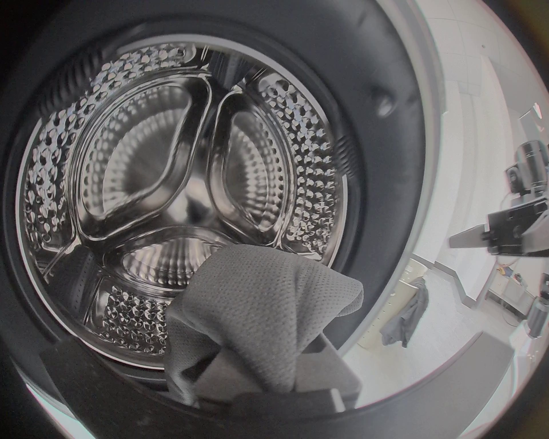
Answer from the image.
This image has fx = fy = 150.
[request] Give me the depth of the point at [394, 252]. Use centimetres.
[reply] 11.0
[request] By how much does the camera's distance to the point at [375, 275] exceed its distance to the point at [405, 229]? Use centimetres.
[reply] 2.5
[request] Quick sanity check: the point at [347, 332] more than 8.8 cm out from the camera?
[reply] yep
